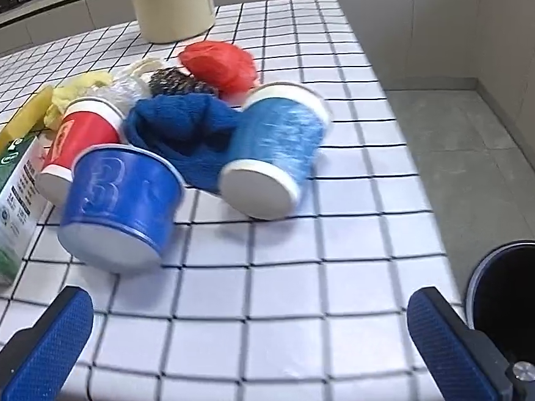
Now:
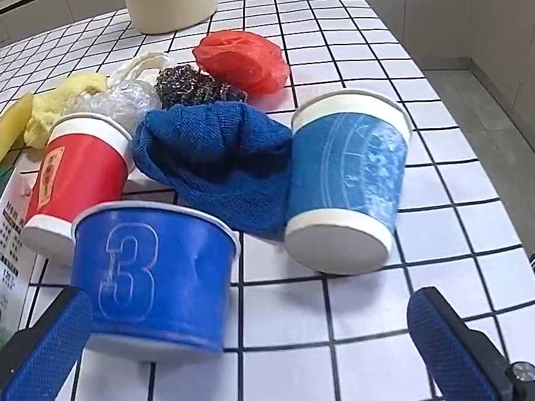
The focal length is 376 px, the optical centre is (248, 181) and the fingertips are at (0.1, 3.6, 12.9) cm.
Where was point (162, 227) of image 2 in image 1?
[128, 160]
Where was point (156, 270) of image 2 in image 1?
[119, 185]
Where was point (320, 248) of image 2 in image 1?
[242, 193]
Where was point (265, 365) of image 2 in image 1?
[197, 279]
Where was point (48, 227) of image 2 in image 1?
[56, 173]
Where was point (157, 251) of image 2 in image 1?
[122, 174]
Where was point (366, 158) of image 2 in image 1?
[279, 127]
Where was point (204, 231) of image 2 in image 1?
[157, 167]
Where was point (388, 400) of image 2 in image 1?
[285, 311]
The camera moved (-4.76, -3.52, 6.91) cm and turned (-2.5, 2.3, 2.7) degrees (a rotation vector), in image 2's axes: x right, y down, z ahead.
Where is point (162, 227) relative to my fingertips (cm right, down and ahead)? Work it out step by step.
Same point in image 1: (128, 160)
Lens distortion: small
Corrected for the turn = (128, 160) rotated by (2.5, -2.3, -2.7) degrees = (109, 149)
Parallax in y = 149 - 227 = -78 px
Pixels from centre = 149 - 181 = -32 px
Depth = (focal length * move down - pixels from centre * move ahead) / parallax = (376 * (-3.52) - (-32) * 6.91) / (-78) = (-1323.52 - (-221.12)) / (-78) = -1102.4 / (-78) = 14.1 cm
Right of the camera = (x - centre x) * depth / focal length = (162 - 248) * 14.1 / 376 = -3.2 cm
Down from the camera = (y - centre y) * depth / focal length = (227 - 181) * 14.1 / 376 = 1.7 cm
From the fingertips = (right, down, depth) - fingertips = (-3.2, 1.7, 14.1) - (0.1, 3.6, 12.9) = (-3.3, -1.9, 1.2) cm
Between the fingers? no
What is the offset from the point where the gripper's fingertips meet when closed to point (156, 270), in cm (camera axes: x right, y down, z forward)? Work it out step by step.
Same point in image 1: (119, 185)
Lens distortion: small
Corrected for the turn = (119, 185) rotated by (2.5, -2.3, -2.7) degrees = (102, 175)
Parallax in y = 175 - 270 = -95 px
Pixels from centre = 175 - 181 = -6 px
Depth = (focal length * move down - pixels from centre * move ahead) / parallax = (376 * (-3.52) - (-6) * 6.91) / (-95) = (-1323.52 - (-41.46)) / (-95) = -1282.06 / (-95) = 13.5 cm
Right of the camera ~ -3.5 cm
Down from the camera ~ 3.3 cm
From the fingertips = (right, down, depth) - fingertips = (-3.5, 3.3, 13.5) - (0.1, 3.6, 12.9) = (-3.6, -0.3, 0.6) cm
Between the fingers? maybe
